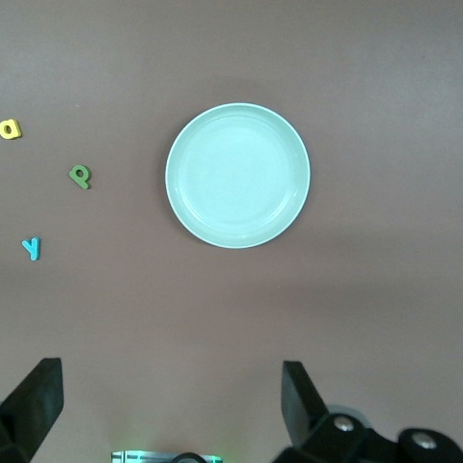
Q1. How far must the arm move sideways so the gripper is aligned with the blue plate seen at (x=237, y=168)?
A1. Right by 2.7 inches

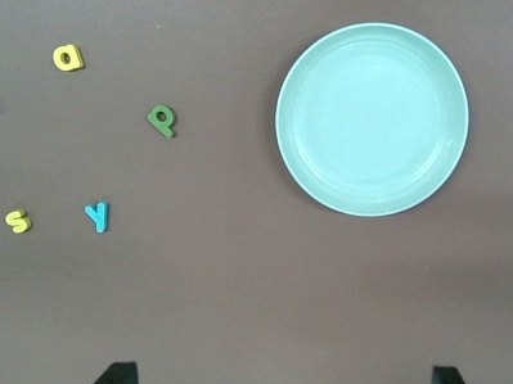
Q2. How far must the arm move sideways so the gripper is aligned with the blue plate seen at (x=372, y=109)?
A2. Right by 2.7 inches

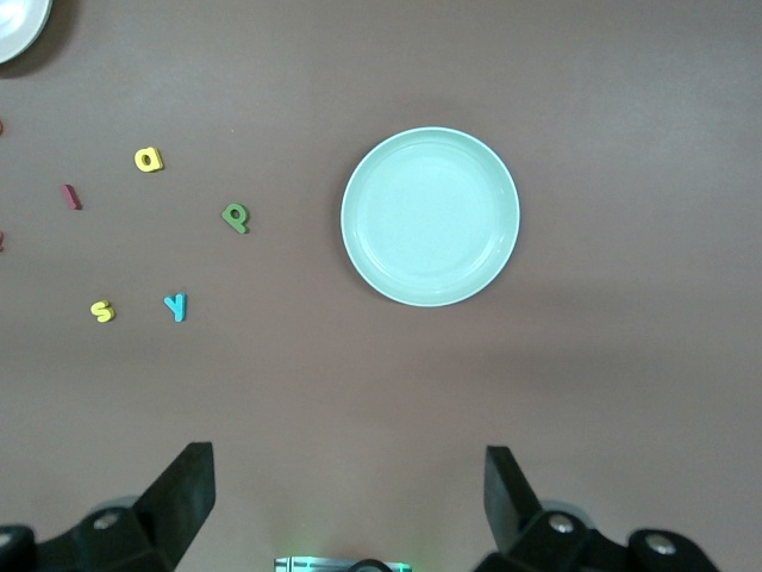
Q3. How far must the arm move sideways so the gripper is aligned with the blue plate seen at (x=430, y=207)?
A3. Right by 2.7 inches

